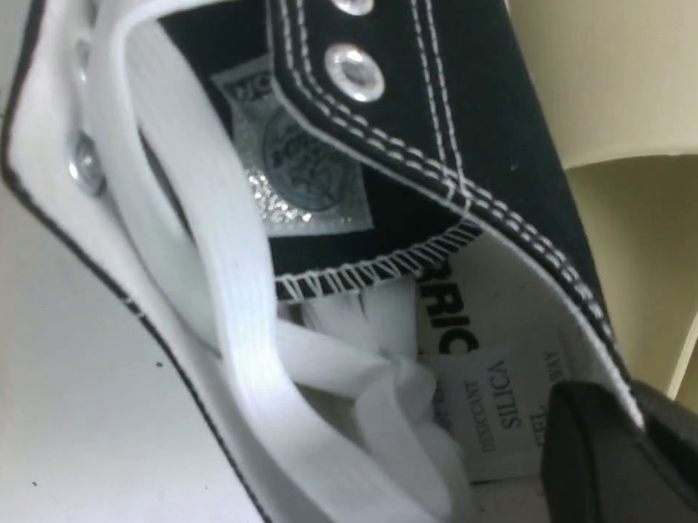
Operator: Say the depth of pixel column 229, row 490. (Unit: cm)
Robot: The camera sees pixel column 229, row 490 at a depth of 30.5 centimeters.
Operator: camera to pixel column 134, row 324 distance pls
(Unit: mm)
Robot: Along the camera's viewing axis, pixel column 134, row 324 is 295 millimeters out.
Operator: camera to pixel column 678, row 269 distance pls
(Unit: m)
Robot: Relative to the camera, pixel column 678, row 269 sits at a depth of 0.241 meters.
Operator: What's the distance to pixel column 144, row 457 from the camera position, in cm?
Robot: Pixel column 144, row 457 sits 30.6 centimeters from the camera.
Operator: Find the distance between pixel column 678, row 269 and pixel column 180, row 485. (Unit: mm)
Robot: Pixel column 678, row 269 and pixel column 180, row 485 are 229 millimeters apart.
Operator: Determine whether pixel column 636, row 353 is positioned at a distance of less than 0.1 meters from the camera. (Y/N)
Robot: N.
